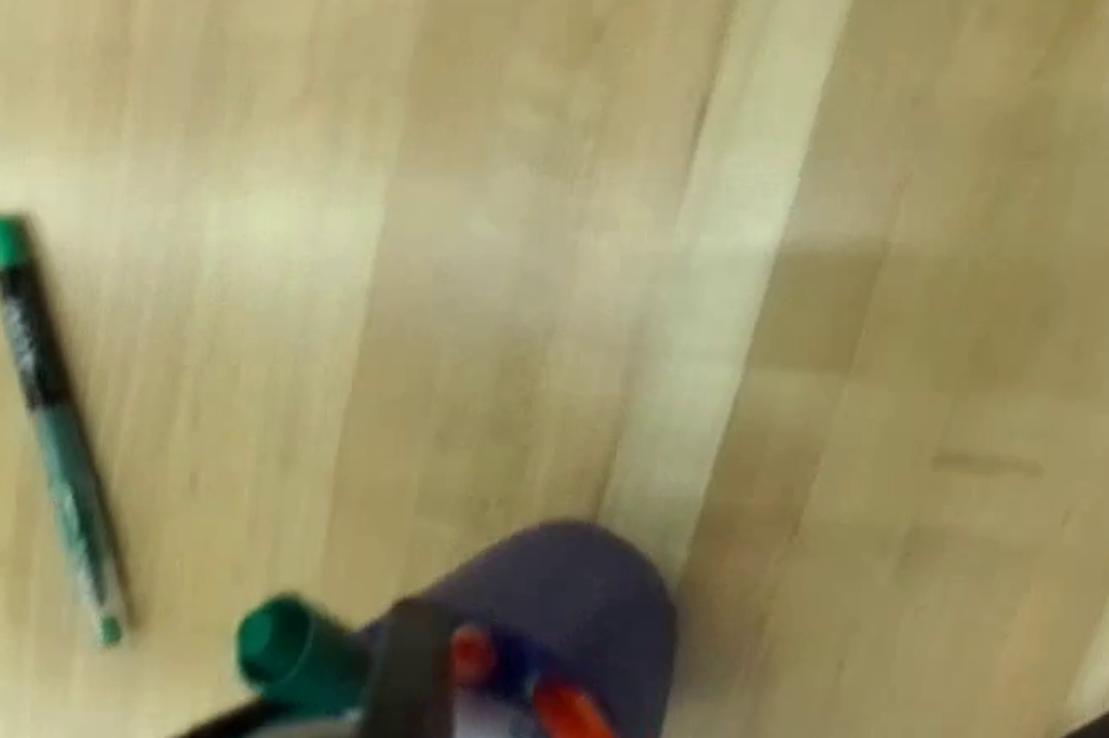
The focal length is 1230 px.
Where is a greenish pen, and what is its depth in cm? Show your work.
Pixel: (54, 429)
Edge pixels: (1, 215), (118, 643)
Span in pixels = sqrt((118 - 1)^2 + (643 - 215)^2) = 444 px
Physical span ≈ 13.6 cm
Distance = focal length * physical span / span in pixels = 1230 * 13.6 / 444 = 37.7 cm
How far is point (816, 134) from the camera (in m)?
0.306
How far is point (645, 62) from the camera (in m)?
0.311
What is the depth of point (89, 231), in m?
0.363
